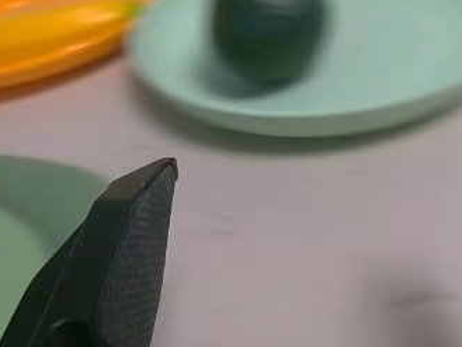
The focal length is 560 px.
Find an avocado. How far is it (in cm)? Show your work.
Location: (267, 3)
Endpoints: (212, 18), (325, 18)
Size in the image = 325 - 212 = 113 px
True size: about 4.6 cm
Depth = focal length * true size / size in the image = 560 * 4.6 / 113 = 22.8 cm
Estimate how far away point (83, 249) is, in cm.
9.1
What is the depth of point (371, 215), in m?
0.183
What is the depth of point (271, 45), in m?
0.220
